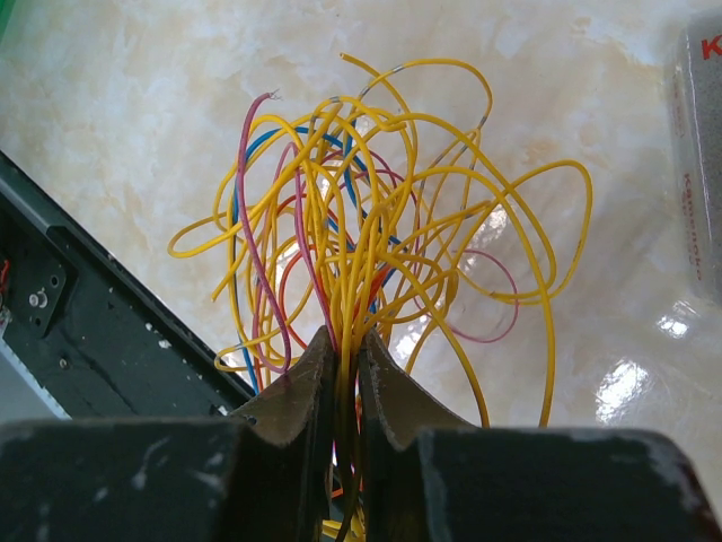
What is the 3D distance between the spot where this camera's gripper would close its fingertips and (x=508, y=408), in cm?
12.0

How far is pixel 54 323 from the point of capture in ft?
1.14

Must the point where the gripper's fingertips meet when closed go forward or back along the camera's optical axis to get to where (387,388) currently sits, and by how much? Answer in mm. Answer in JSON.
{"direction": "back", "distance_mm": 58}

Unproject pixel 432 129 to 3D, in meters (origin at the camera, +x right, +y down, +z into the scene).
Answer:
(0.037, -0.075, 0.229)

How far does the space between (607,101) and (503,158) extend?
0.05m

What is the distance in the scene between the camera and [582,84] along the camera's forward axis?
0.20 metres

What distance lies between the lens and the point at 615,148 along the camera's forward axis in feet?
0.65

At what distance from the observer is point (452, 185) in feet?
0.74

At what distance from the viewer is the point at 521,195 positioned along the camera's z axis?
21.5cm

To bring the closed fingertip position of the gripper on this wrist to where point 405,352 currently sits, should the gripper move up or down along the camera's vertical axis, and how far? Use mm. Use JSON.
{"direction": "down", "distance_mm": 23}

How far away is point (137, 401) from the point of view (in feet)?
1.05

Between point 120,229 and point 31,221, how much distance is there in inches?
3.93

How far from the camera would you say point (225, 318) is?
0.952 feet

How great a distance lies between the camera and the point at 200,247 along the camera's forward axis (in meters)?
0.27

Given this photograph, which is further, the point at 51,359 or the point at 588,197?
the point at 51,359

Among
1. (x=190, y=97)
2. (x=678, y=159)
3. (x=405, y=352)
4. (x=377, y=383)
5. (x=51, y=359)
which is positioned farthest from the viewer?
(x=51, y=359)

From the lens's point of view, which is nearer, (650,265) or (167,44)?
(650,265)

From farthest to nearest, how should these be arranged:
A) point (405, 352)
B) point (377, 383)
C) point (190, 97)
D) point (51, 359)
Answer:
point (51, 359)
point (190, 97)
point (405, 352)
point (377, 383)

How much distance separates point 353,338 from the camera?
0.404 feet

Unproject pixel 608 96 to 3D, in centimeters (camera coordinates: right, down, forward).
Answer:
(11.2, -8.0, 19.7)

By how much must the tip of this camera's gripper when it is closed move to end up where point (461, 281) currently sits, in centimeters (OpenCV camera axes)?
(5.6, -1.7, 8.0)

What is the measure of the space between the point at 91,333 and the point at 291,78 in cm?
24.3

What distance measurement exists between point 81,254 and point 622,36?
1.222 ft

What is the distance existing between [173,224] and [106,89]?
0.11 metres

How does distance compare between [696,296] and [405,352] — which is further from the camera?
[405,352]

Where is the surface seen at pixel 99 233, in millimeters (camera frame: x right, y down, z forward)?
(-196, -31, 330)

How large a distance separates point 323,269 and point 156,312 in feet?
0.75
